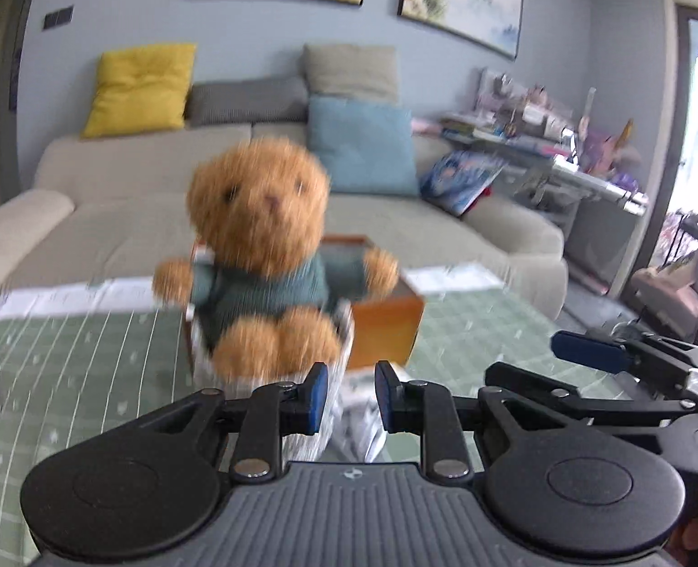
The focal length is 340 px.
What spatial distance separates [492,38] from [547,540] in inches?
82.15

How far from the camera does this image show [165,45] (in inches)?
38.36

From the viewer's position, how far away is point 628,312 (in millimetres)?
1617

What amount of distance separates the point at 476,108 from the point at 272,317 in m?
1.83

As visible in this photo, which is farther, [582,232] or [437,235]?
[582,232]

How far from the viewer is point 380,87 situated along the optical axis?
132.0cm

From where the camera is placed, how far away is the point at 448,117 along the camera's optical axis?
1532mm

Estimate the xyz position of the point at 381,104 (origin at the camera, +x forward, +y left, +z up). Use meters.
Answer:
(1.272, -0.134, 0.748)

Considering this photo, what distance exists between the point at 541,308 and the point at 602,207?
1.44m

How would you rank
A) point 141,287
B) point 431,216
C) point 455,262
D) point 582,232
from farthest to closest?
point 582,232
point 431,216
point 455,262
point 141,287

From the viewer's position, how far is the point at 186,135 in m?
1.09

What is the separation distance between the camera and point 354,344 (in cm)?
40.8

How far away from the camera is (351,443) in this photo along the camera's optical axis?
1.106 ft

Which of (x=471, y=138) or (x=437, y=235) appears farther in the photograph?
(x=471, y=138)

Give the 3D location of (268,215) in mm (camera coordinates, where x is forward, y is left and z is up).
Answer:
(215, 52, 45)

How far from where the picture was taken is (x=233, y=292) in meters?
0.25

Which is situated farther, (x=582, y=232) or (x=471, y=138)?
(x=582, y=232)

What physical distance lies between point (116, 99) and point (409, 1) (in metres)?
1.38

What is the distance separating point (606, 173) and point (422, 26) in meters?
1.40

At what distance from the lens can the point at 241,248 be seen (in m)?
0.23

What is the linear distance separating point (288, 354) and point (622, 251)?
2.39m

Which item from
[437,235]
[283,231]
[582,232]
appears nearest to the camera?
[283,231]

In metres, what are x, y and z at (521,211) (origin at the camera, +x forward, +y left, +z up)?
(1.145, -0.651, 0.277)
